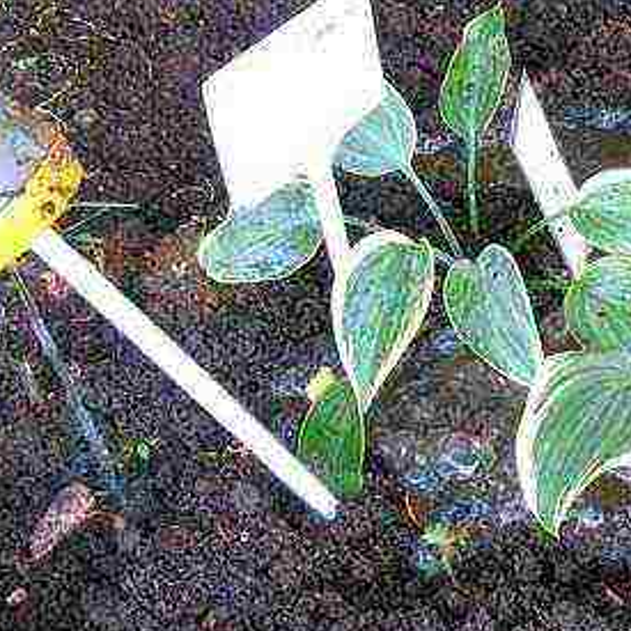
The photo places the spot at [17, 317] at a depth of 1017 millimetres.
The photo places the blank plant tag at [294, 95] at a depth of 796 millimetres.
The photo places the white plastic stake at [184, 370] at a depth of 833 millimetres.
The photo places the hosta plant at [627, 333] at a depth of 901 millimetres.
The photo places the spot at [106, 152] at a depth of 1087 millimetres.
